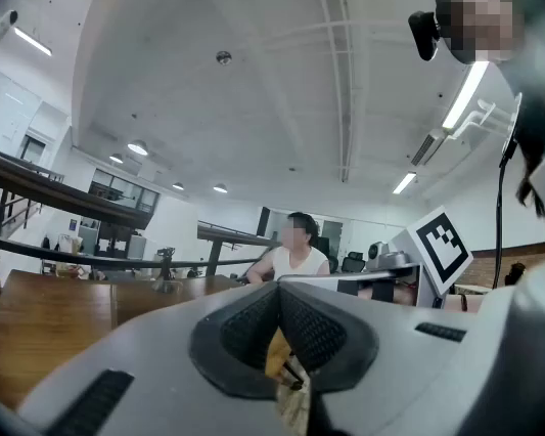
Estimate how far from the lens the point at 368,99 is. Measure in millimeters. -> 1833 millimeters, roughly.
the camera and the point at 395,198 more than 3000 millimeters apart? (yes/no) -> yes
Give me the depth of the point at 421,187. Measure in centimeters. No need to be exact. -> 339 centimeters from the camera.
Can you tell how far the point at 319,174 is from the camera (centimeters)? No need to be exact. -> Roughly 453 centimeters from the viewpoint.
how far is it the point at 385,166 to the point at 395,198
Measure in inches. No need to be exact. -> Straight line: 60 inches.
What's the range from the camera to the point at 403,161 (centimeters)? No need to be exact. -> The point at 403,161 sits about 294 centimeters away.
